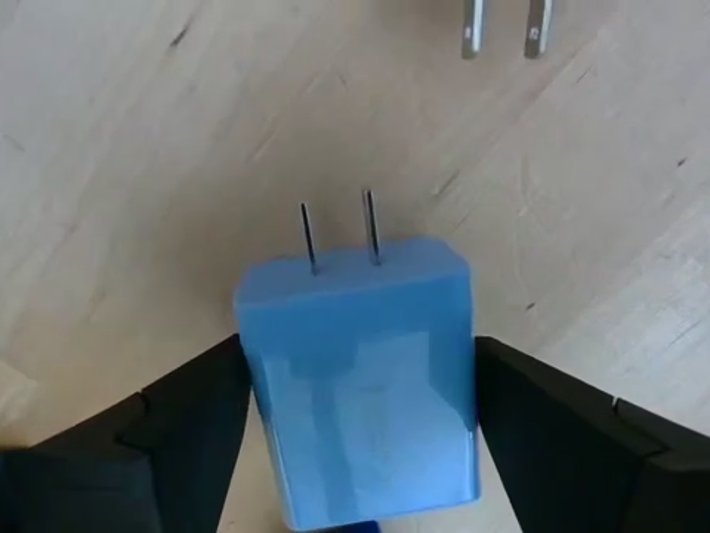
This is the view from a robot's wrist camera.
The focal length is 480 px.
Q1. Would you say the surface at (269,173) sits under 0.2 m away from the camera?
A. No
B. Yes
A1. B

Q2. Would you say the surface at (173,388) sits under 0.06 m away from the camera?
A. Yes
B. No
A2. B

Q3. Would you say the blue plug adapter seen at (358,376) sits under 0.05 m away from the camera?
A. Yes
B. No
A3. B

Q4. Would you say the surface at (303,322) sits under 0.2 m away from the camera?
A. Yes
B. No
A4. A

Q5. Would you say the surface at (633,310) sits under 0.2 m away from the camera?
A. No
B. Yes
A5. B

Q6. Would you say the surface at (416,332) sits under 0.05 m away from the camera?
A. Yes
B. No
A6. B

